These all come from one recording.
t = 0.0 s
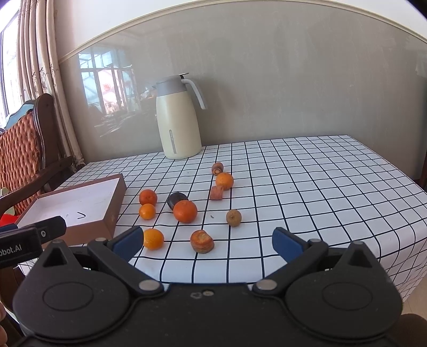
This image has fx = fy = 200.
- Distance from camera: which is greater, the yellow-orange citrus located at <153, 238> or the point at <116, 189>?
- the point at <116, 189>
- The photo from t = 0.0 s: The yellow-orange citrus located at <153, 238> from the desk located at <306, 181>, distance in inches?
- 13.3 inches
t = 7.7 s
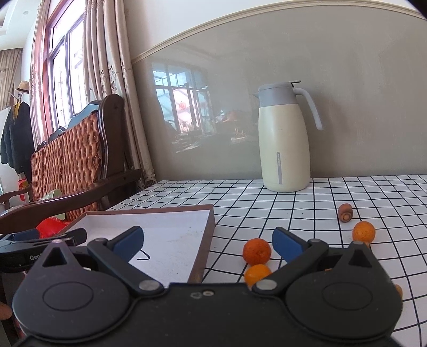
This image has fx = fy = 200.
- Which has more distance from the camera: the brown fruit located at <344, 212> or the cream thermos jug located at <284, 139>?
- the cream thermos jug
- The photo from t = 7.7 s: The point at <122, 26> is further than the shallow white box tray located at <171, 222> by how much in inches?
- 9.4 inches
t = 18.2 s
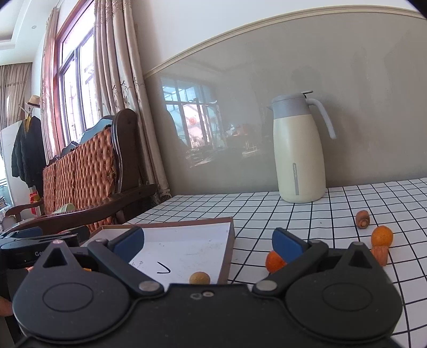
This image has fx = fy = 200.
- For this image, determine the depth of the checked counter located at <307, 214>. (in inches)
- 15.7 inches
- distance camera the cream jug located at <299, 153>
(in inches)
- 17.2 inches
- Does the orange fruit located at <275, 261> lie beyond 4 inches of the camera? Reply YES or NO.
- YES
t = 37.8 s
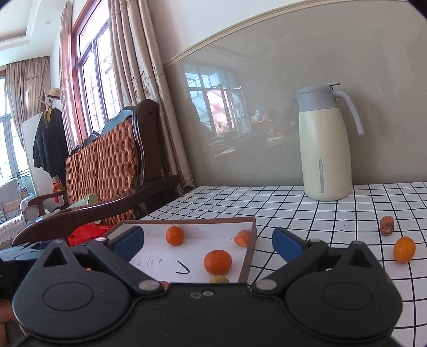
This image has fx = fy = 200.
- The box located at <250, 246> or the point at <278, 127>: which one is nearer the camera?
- the box located at <250, 246>
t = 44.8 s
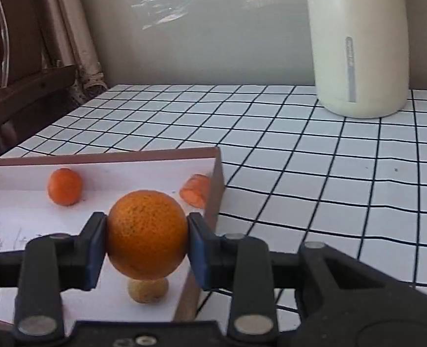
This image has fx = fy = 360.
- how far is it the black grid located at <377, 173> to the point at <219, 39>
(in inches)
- 15.5 inches
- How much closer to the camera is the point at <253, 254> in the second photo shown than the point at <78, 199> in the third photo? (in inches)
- 26.5 inches
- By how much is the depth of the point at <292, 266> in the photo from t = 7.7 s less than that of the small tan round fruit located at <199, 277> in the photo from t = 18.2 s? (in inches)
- 7.1 inches
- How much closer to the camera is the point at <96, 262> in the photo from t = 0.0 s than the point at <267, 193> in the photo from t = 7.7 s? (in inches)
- 16.7 inches
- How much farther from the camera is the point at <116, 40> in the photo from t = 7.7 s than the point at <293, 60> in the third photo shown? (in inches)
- 7.1 inches
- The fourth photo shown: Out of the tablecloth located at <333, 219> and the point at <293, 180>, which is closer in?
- the tablecloth located at <333, 219>
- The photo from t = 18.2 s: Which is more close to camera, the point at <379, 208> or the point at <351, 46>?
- the point at <379, 208>
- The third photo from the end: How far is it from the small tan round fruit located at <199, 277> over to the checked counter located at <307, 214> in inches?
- 11.1 inches
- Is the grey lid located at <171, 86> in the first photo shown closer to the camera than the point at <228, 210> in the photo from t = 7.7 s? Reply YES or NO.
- NO
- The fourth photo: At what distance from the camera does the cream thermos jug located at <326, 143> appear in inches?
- 15.1 inches
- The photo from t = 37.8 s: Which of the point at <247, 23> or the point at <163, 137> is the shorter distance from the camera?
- the point at <247, 23>
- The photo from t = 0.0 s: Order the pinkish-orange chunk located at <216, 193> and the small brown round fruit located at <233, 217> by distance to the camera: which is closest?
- the small brown round fruit
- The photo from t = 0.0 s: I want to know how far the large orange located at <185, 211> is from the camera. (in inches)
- 13.3 inches
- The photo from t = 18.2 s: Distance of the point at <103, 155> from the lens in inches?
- 30.0 inches
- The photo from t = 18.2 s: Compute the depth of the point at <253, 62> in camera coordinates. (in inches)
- 21.9 inches
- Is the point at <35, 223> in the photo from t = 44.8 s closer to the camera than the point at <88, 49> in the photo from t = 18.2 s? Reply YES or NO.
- YES
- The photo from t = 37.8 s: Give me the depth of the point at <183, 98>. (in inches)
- 30.2 inches
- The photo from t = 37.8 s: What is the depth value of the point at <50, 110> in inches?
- 70.7 inches
